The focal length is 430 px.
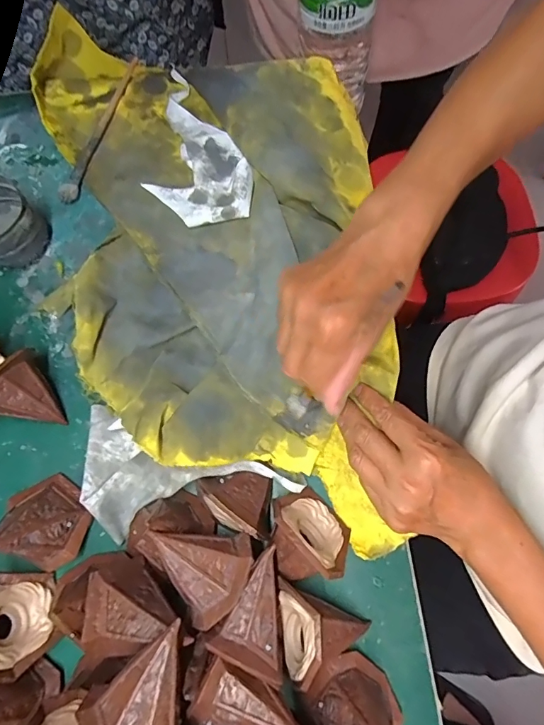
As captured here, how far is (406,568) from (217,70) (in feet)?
1.667

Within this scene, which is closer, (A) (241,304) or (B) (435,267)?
(A) (241,304)

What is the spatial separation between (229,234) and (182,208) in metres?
0.055

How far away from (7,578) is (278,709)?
21.0 centimetres

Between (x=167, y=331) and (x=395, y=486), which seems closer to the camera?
(x=395, y=486)

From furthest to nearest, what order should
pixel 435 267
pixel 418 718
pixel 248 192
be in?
pixel 435 267 > pixel 248 192 > pixel 418 718

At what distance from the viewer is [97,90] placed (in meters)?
0.463

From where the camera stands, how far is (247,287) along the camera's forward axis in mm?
387

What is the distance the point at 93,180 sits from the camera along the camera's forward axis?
429 mm

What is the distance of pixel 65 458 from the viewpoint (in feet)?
1.165

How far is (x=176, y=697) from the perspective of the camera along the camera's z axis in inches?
9.69

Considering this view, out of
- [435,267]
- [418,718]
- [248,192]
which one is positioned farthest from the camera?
[435,267]

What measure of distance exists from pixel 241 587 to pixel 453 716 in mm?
883

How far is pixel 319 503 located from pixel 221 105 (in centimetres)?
38.7

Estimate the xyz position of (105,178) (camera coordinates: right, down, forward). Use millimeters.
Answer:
(-166, -185, 428)

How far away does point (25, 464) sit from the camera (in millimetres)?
354

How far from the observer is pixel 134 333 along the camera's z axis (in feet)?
1.213

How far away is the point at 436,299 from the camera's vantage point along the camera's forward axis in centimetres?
66.5

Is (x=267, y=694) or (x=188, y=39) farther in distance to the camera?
(x=188, y=39)

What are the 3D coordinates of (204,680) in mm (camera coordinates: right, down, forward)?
(-41, 194, 261)

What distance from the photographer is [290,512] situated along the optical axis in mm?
311

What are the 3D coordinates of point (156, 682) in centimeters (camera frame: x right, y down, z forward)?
(-6.5, 17.9, 23.9)

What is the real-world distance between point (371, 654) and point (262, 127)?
454 millimetres
